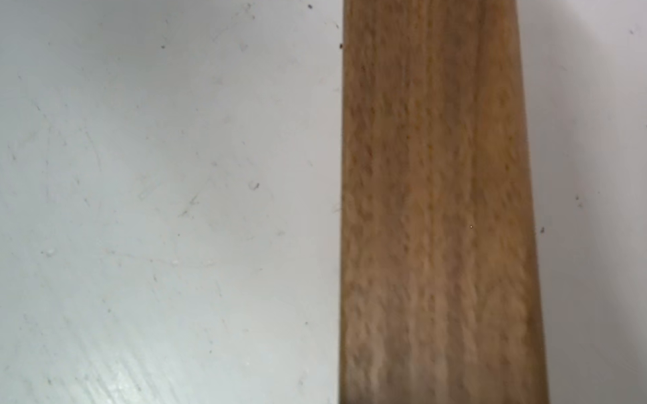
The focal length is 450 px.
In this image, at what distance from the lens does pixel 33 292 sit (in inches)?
8.12

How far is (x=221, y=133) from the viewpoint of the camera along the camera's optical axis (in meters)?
0.210

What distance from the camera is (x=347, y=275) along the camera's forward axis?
113 mm

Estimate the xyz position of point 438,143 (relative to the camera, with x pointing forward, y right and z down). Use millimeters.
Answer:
(108, 29, -14)

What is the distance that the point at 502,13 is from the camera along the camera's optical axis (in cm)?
11.1

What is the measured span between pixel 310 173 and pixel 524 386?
128mm

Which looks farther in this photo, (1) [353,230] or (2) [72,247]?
(2) [72,247]

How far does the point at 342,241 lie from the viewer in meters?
0.116

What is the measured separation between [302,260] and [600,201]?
5.23 inches

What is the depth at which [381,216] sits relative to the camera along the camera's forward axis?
0.110m

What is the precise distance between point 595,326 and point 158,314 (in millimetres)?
175

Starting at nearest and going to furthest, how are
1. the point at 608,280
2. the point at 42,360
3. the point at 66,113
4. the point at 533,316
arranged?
the point at 533,316 → the point at 608,280 → the point at 42,360 → the point at 66,113

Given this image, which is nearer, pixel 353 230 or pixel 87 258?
pixel 353 230

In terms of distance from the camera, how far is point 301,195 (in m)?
0.199

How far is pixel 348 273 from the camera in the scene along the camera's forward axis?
0.368 ft

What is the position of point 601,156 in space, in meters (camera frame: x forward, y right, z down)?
(0.183, 0.127, -0.019)

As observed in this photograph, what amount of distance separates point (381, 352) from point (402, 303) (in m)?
0.011

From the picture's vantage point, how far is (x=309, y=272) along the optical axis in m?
0.192

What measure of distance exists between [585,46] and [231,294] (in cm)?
19.2

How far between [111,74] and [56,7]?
0.039 meters

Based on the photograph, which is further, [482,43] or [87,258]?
[87,258]

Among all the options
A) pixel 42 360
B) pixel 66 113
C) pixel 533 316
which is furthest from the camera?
pixel 66 113

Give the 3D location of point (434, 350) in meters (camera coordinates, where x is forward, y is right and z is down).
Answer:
(0.100, 0.026, 0.032)
